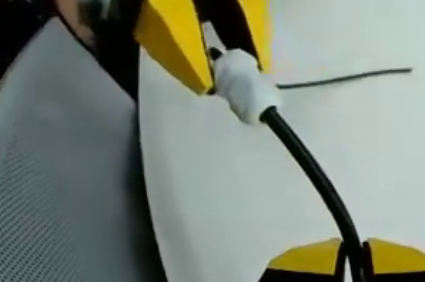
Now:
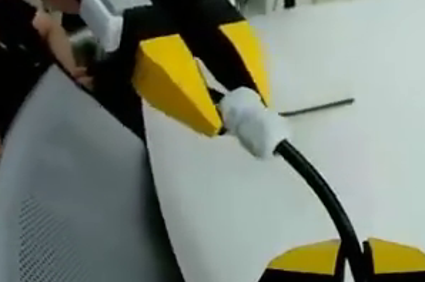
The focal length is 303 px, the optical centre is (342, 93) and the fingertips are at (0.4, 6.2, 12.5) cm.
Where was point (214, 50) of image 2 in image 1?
[222, 9]
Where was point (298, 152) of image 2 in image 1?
[288, 126]
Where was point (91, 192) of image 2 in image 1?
[76, 147]
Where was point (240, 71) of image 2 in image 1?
[243, 34]
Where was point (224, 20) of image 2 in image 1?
out of view
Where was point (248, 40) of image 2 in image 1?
[257, 5]
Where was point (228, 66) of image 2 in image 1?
[233, 27]
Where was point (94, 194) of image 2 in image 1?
[79, 149]
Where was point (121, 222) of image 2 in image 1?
[103, 180]
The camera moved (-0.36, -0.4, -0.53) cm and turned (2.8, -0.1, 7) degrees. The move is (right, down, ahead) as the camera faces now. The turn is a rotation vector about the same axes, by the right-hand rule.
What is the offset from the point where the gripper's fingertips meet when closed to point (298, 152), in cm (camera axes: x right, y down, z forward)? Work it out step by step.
In image 1: (288, 126)
Lens distortion: small
Without the rotation = (288, 126) rotated by (-2.8, 0.1, -7) degrees = (294, 147)
Parallax in y = 147 - 152 = -5 px, too small to triangulate
Depth by eye ≈ 11.1 cm
Right of the camera = (x - centre x) · depth / focal length = (298 - 342) · 11.1 / 303 = -1.6 cm
Down from the camera = (y - centre y) · depth / focal length = (152 - 93) · 11.1 / 303 = 2.2 cm
From the fingertips = (right, down, depth) - fingertips = (-1.6, 2.2, 11.1) - (0.4, 6.2, 12.5) = (-2.0, -4.0, -1.4) cm
Between the fingers? no
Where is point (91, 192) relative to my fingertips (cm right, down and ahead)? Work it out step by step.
In image 1: (76, 147)
Lens distortion: too large to triangulate
Depth by eye ≈ 20.8 cm
Right of the camera ≈ -24.5 cm
Down from the camera ≈ 9.7 cm
From the fingertips = (right, down, depth) - fingertips = (-24.5, 9.7, 20.8) - (0.4, 6.2, 12.5) = (-24.9, 3.5, 8.3) cm
Between the fingers? no
